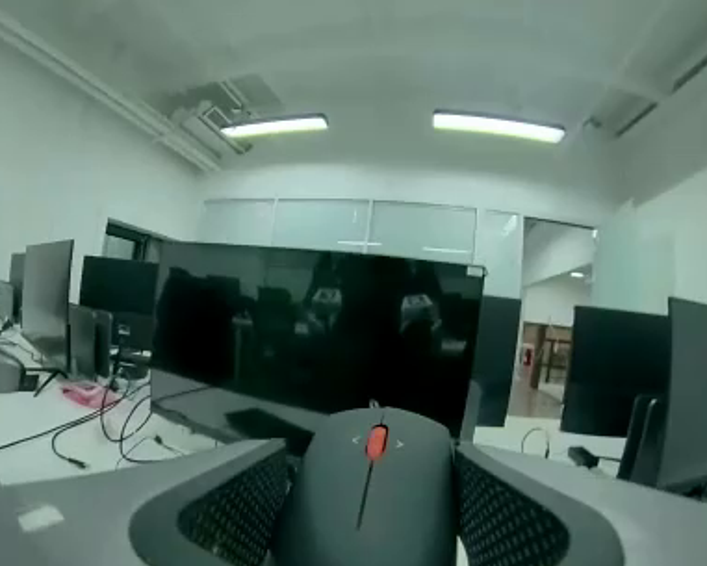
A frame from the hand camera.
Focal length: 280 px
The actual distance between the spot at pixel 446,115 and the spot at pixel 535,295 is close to 2.01 m.
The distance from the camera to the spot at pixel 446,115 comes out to 2.14 m.
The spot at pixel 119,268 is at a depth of 0.98 m.
